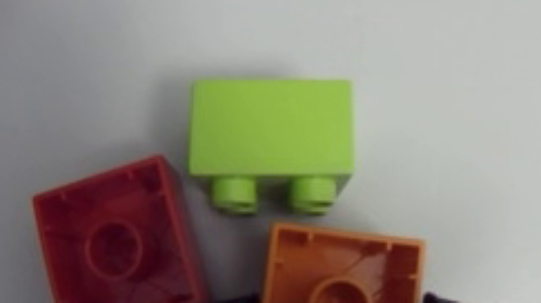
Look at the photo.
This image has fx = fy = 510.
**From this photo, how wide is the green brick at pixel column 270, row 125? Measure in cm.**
2.0 cm

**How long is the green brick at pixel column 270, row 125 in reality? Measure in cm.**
3.1 cm

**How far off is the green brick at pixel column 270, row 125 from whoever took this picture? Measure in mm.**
95 mm

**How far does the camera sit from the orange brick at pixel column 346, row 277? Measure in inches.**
4.6 in

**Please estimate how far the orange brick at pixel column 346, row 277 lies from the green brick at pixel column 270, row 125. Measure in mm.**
42 mm

